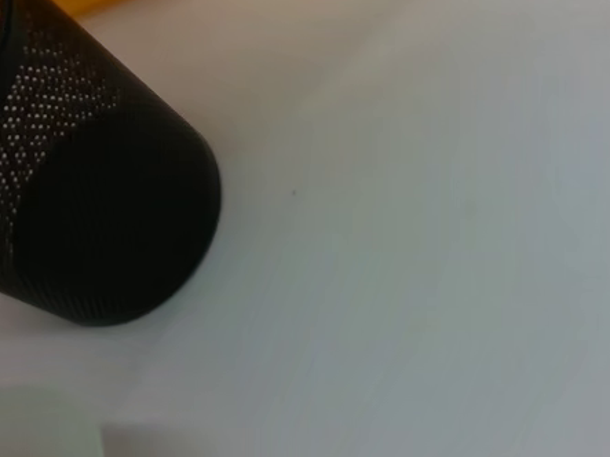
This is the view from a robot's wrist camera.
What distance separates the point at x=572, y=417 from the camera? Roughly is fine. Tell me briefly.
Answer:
21 centimeters, roughly.
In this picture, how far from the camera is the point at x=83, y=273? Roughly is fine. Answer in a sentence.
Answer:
The camera is 25 centimeters from the point at x=83, y=273.
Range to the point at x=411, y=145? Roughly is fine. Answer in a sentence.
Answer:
The depth is 26 centimeters.
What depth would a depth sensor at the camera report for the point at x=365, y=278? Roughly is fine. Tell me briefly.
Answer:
Close to 25 centimeters.
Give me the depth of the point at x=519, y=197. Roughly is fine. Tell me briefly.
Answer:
Roughly 24 centimeters from the viewpoint.
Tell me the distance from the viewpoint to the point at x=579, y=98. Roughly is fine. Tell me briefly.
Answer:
Roughly 24 centimeters from the viewpoint.
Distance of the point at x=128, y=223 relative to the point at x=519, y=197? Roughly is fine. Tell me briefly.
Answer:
Close to 11 centimeters.
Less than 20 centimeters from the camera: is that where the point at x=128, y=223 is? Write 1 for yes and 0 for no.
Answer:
0
